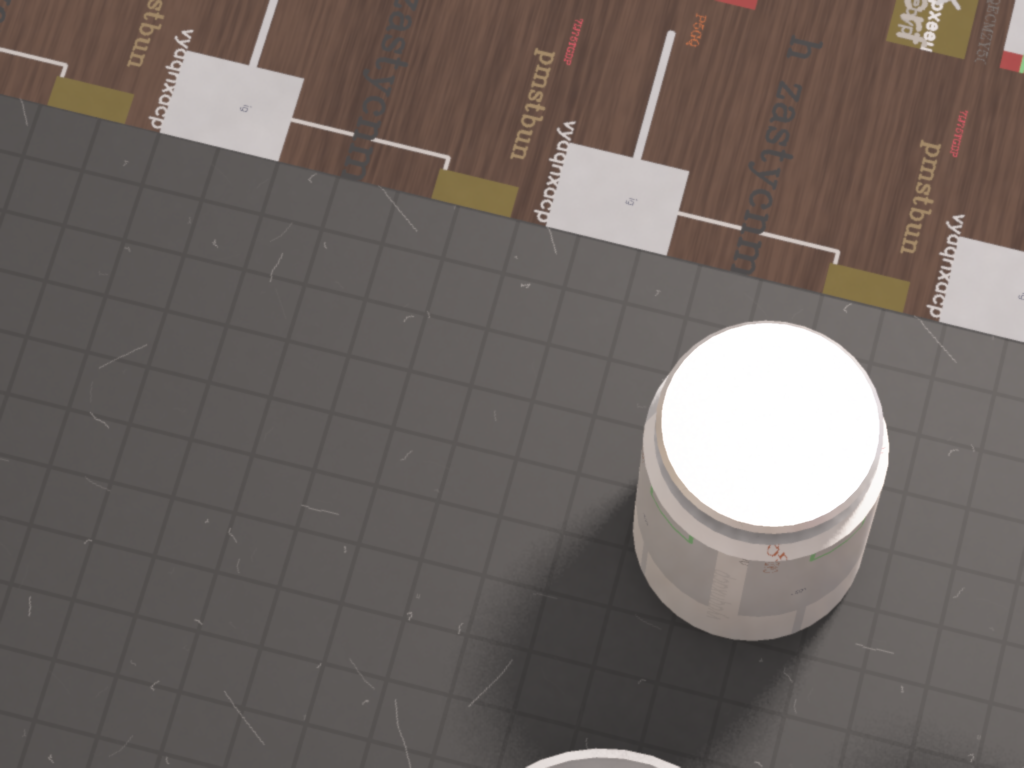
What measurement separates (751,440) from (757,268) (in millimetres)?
1007

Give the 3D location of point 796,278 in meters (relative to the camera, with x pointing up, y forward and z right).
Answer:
(0.062, 2.260, 0.168)

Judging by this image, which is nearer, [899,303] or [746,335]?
[746,335]

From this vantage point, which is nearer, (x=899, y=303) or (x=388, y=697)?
(x=388, y=697)

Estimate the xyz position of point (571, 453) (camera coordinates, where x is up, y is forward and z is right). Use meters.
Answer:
(-0.025, 1.376, 0.021)

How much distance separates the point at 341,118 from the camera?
90.41 inches

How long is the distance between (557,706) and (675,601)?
0.06m

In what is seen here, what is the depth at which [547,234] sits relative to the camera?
140.9 centimetres

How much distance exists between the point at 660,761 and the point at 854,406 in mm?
141

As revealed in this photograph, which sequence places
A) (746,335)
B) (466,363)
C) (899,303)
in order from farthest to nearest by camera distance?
1. (899,303)
2. (466,363)
3. (746,335)

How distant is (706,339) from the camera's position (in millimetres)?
1275

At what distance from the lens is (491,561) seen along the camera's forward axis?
136.1 centimetres

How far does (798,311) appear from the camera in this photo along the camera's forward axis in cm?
139.8

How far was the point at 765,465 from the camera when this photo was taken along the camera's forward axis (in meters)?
1.26

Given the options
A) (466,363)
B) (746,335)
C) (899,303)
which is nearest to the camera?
(746,335)

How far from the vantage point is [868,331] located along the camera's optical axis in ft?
4.58

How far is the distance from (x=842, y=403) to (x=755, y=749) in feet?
0.47

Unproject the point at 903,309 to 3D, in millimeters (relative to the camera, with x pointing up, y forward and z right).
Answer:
(44, 2254, 231)

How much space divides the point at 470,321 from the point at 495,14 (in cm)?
95.0

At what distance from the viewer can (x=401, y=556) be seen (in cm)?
136.1

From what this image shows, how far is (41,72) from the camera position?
2.31 m

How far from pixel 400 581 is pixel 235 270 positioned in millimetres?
135
